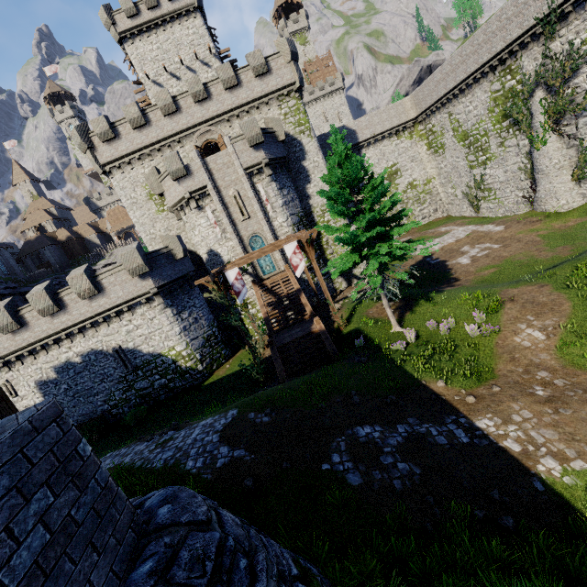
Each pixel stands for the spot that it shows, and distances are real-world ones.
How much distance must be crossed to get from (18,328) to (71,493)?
25.7 meters

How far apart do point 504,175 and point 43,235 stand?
253 feet

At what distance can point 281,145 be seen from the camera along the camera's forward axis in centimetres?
2686

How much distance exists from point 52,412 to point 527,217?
3282 cm

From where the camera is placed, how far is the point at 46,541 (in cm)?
247

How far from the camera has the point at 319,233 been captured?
30.5 metres

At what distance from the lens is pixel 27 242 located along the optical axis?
58.0 m

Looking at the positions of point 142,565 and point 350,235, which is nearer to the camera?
point 142,565

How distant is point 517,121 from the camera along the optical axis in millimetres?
25516

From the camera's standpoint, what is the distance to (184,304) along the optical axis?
24016 mm

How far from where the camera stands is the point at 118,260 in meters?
57.0

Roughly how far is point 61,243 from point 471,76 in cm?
7259

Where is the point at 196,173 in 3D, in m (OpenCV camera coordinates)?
(-8.11, -10.03, 24.59)

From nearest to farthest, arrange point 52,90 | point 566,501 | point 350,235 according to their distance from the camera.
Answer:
point 566,501, point 350,235, point 52,90

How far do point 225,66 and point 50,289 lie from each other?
23.4m

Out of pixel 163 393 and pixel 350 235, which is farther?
pixel 163 393

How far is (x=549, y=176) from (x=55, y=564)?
33.6 metres

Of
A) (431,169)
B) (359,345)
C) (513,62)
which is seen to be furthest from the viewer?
(431,169)

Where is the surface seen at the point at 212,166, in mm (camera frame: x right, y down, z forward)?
(-6927, -10841, 25047)

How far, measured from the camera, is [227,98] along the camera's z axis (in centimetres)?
2698

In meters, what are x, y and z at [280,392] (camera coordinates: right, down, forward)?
(-0.56, 4.13, 12.30)

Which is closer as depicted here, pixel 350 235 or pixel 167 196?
pixel 350 235

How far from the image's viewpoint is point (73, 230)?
209 ft
